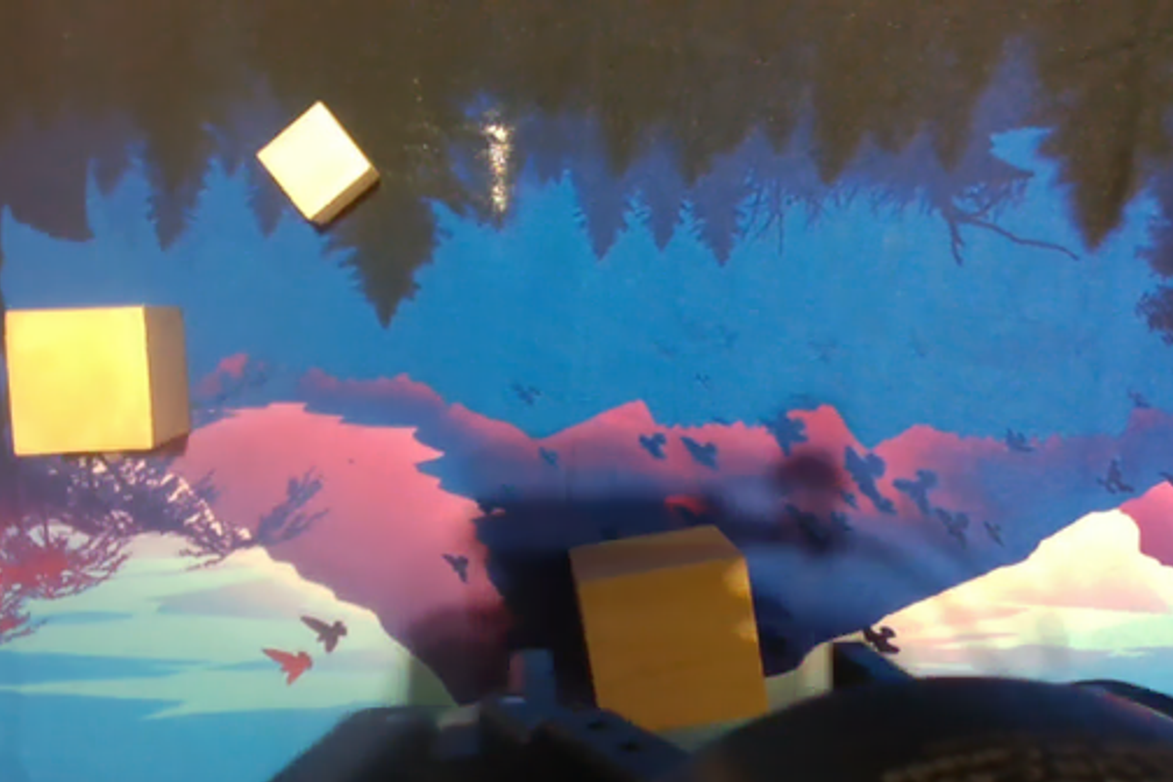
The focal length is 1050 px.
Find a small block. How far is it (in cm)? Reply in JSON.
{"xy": [96, 380], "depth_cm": 36.9}
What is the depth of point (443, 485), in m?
0.42
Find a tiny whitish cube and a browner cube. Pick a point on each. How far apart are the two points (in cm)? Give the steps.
Tiny whitish cube: at (317, 161), depth ≈ 38.2 cm
Browner cube: at (669, 627), depth ≈ 37.2 cm
Offset in the image plane ≈ 20.9 cm
Depth offset = 38.2 - 37.2 = 1.0 cm
Total distance = sqrt(offset in the image plane^2 + depth offset^2) = sqrt(20.9^2 + 1.0^2) = 20.9 cm
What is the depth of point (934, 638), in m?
0.43
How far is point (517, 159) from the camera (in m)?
0.41
